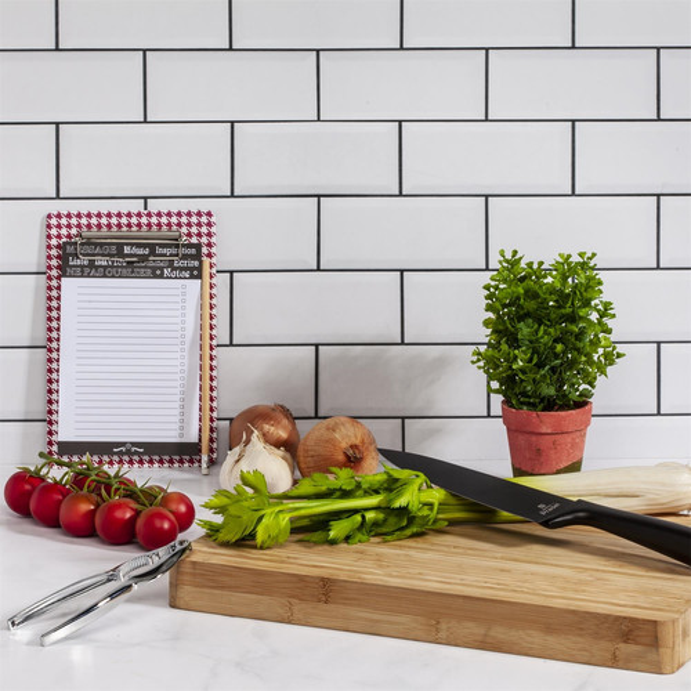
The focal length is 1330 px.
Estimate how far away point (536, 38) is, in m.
1.364
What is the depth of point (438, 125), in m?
1.369
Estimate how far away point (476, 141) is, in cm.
136.9
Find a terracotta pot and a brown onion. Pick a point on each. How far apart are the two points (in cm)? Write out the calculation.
Terracotta pot: pixel (546, 440), depth ≈ 122.6 cm
Brown onion: pixel (337, 448), depth ≈ 123.9 cm
Offset across the image ≈ 19.3 cm
Depth offset = 123.9 − 122.6 = 1.3 cm
Straight-line distance = √(offset across the image² + depth offset²) = √(19.3² + 1.3²) = 19.3 cm
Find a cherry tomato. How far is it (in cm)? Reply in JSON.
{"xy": [79, 514], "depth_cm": 112.7}
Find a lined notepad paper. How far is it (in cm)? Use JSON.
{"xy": [130, 353], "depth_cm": 136.6}
